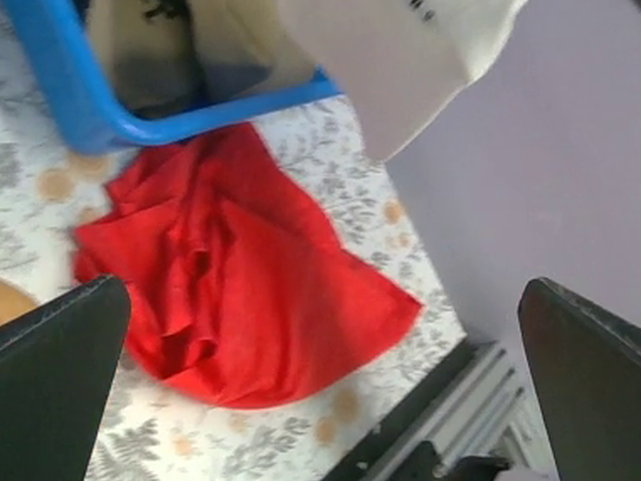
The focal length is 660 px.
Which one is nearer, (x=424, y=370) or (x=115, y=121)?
(x=115, y=121)

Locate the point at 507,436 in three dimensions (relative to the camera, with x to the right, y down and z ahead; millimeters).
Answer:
(249, 260, 876)

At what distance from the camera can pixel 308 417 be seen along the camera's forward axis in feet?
2.175

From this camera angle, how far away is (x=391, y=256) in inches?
32.07

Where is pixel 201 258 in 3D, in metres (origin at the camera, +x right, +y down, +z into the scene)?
(-0.106, 0.015, 0.588)

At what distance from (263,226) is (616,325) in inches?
20.90

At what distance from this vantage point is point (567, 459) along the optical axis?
12.4 centimetres

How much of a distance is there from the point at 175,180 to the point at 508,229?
0.447m

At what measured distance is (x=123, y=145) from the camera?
568mm

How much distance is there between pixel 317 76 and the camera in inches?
25.49

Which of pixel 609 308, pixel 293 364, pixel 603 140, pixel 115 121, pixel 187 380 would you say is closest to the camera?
pixel 115 121

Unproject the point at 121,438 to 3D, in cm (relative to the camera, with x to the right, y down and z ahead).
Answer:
(-15.9, 15.8, 53.4)

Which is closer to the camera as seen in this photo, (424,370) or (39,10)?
(39,10)

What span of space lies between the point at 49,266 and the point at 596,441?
49.7 cm

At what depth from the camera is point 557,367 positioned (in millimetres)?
129

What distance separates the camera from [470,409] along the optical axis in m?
0.829

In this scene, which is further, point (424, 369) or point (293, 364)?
point (424, 369)

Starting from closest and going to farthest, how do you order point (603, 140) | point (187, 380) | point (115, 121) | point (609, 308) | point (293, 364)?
point (115, 121)
point (187, 380)
point (293, 364)
point (603, 140)
point (609, 308)

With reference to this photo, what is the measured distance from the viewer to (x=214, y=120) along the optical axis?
520 millimetres

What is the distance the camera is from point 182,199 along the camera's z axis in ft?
1.968

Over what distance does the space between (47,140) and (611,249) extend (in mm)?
623

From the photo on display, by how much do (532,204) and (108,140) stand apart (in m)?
0.519

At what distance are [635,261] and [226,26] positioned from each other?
53.3 cm
